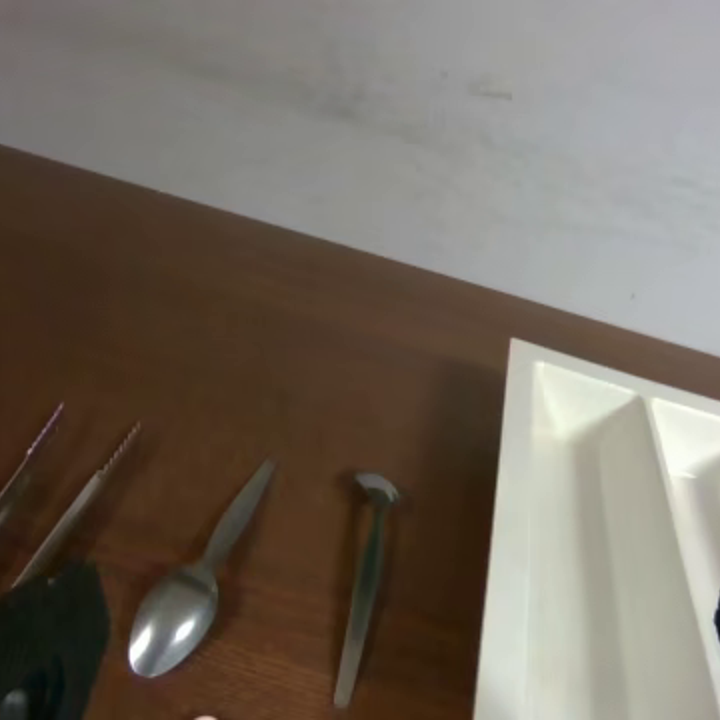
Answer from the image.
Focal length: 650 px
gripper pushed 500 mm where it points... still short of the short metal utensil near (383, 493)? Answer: No.
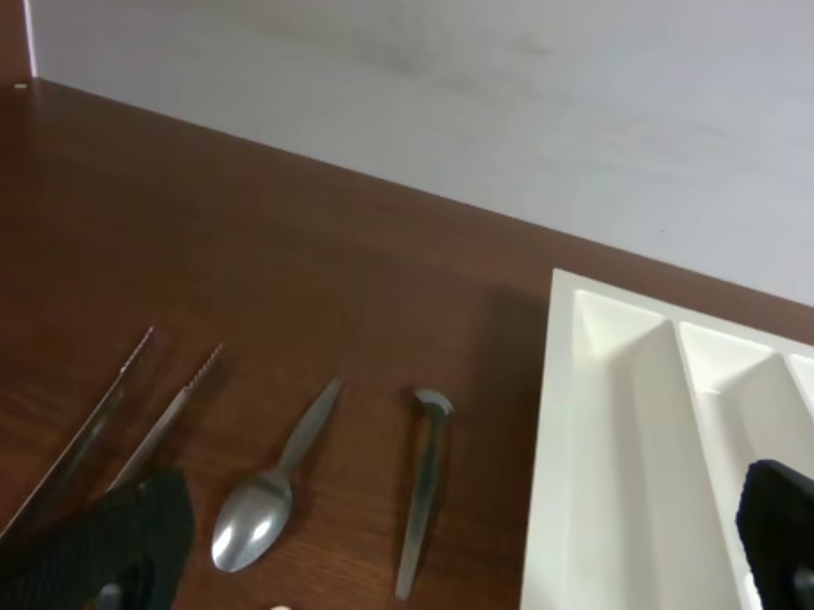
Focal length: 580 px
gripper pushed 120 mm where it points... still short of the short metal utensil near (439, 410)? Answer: Yes.
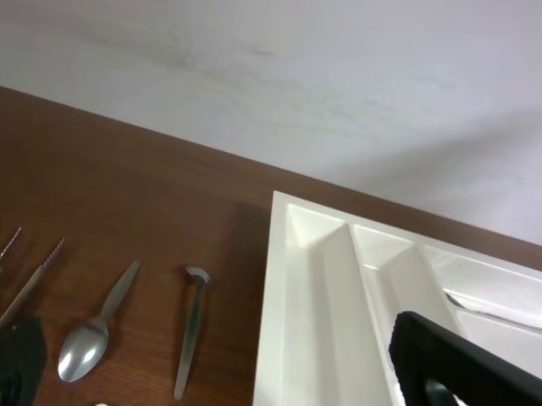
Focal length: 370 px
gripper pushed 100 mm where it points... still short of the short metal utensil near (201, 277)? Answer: Yes.
